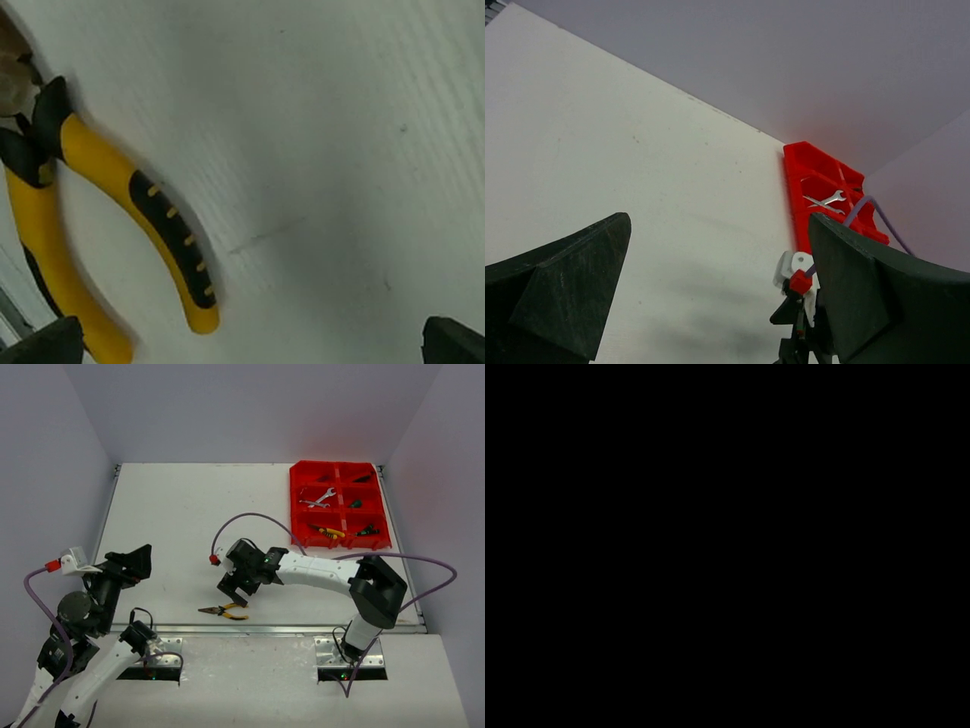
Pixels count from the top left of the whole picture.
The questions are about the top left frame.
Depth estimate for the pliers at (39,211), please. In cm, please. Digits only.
19.3
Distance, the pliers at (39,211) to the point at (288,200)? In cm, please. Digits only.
8.2
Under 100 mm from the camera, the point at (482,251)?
No.
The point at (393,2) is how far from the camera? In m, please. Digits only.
0.177
